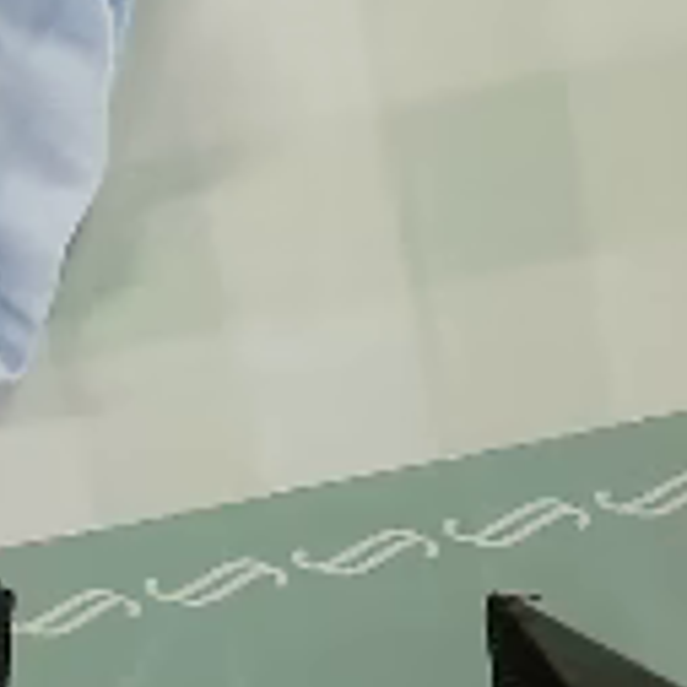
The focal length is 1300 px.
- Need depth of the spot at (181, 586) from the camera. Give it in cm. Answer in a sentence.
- Relative to the camera, the spot at (181, 586) sits at a depth of 29.2 centimetres.
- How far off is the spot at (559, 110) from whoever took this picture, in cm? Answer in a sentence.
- From the lens, the spot at (559, 110) is about 27.5 centimetres away.
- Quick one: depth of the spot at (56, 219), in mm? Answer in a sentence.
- The spot at (56, 219) is at a depth of 274 millimetres.
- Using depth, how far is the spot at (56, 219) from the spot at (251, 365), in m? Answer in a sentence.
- A straight line from the spot at (56, 219) to the spot at (251, 365) would be 0.052 metres long.
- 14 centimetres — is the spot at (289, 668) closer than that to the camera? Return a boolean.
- false
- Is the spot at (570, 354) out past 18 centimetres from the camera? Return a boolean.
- true
